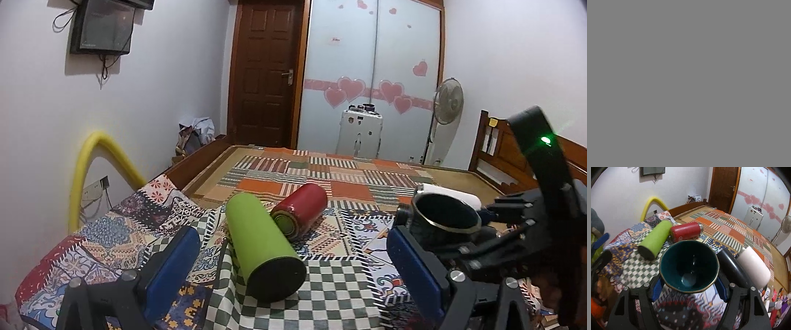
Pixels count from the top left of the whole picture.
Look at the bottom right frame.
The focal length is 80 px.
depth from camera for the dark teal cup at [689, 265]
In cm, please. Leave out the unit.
14
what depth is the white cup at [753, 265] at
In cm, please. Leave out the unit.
15
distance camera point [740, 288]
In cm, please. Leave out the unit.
6
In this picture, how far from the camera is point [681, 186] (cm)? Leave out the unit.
124
